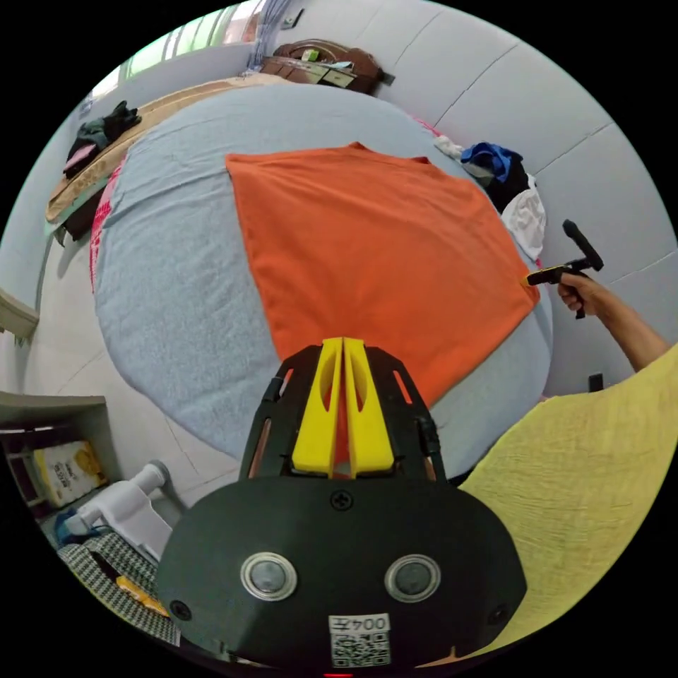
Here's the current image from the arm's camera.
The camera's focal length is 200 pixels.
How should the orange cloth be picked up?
Pinch it gently by an edge or corner.

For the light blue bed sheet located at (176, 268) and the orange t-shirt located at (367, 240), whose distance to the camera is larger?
Checking the light blue bed sheet located at (176, 268) against the orange t-shirt located at (367, 240), the farther from the camera turns out to be the orange t-shirt.

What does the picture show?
A fisheye view from a gripper shows a large piece of fabric spread on a covered bed, with a hand holding another tool at the right and clothes piled around the room.

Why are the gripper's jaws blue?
They aren't blue; the gripper's jaws are yellow.

